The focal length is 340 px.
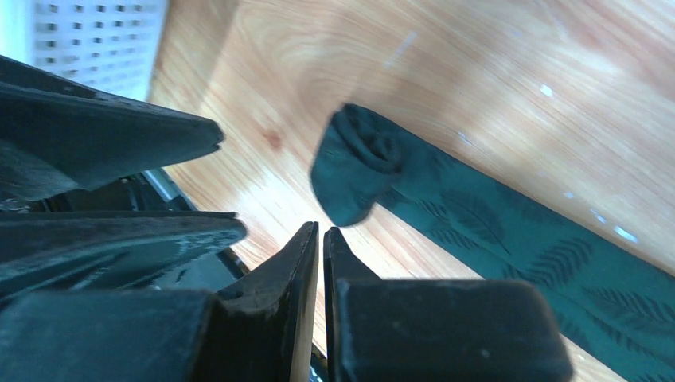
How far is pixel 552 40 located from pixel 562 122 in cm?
3.5

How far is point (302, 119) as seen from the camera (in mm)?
220

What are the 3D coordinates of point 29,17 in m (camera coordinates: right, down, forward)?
(-0.152, -0.086, 0.170)

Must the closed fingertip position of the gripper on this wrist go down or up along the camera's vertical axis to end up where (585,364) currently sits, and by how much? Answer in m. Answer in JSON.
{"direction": "down", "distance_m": 0.069}

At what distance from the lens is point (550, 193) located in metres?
0.156

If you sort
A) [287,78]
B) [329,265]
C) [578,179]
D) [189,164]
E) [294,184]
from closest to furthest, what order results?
[329,265] < [578,179] < [287,78] < [294,184] < [189,164]

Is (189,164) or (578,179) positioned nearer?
(578,179)

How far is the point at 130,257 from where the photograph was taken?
0.307ft

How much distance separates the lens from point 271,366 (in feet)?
0.201

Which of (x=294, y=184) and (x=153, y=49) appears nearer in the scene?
(x=294, y=184)

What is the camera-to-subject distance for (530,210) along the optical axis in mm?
157

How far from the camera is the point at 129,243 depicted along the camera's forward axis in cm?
8.8

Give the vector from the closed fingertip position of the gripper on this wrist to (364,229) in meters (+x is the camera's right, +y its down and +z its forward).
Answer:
(0.026, 0.008, 0.068)

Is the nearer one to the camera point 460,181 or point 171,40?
point 460,181

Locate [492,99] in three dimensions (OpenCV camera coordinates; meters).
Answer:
(0.074, -0.042, 0.159)

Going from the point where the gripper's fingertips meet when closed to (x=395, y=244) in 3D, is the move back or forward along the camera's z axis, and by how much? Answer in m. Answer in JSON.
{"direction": "forward", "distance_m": 0.059}

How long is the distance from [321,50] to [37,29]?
15.1 cm

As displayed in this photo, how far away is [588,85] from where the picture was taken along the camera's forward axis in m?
0.138

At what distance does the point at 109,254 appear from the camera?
3.46 inches

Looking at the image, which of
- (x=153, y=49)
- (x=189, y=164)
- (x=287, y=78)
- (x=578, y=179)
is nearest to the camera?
(x=578, y=179)

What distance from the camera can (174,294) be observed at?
0.110 feet

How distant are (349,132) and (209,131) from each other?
7.2 cm

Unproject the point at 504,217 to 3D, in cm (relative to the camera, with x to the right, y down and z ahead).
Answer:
(8.1, 1.4, 16.1)

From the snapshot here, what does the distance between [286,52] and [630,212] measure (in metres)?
0.194

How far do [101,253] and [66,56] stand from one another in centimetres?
18.2

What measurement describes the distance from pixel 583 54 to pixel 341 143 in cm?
10.9

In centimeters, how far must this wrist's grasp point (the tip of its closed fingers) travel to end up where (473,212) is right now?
7.7
